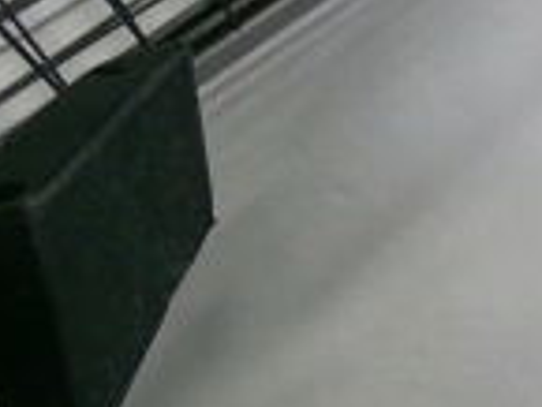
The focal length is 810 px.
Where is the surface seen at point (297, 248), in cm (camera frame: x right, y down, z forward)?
(0.4, 0.6, 12.0)

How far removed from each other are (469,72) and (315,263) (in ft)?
0.12

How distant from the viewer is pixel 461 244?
11.6 cm

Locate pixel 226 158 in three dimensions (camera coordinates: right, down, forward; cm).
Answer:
(-0.6, -0.7, 12.5)

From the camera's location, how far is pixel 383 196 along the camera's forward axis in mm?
120

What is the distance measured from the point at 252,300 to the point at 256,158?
2.1 cm

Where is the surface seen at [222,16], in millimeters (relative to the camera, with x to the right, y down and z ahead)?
(-7, -29, 129)

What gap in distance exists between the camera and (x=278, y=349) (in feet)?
0.38

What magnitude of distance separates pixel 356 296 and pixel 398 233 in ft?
0.04

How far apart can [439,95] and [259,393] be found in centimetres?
5.1

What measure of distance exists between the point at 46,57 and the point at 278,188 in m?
0.04

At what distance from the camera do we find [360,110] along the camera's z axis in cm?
12.4

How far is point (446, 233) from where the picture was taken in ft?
0.38

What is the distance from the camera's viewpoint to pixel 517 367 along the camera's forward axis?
11.1 cm

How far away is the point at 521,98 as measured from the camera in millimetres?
121

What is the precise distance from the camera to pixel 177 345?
0.388 ft

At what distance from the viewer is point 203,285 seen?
120 millimetres
